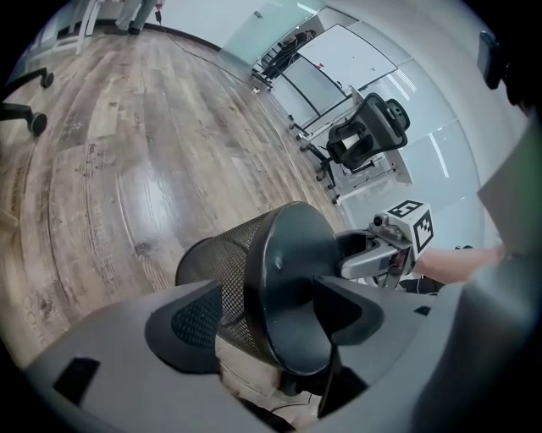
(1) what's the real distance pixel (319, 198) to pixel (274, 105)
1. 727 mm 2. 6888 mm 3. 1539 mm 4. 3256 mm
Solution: 3.
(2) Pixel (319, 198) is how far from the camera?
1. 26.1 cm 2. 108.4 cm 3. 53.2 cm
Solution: 2.
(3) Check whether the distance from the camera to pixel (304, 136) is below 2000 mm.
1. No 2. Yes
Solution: 2.
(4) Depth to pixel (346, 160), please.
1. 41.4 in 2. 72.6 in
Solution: 1.
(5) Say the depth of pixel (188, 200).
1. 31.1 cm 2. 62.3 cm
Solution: 1.
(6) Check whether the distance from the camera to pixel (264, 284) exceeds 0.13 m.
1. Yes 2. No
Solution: 2.
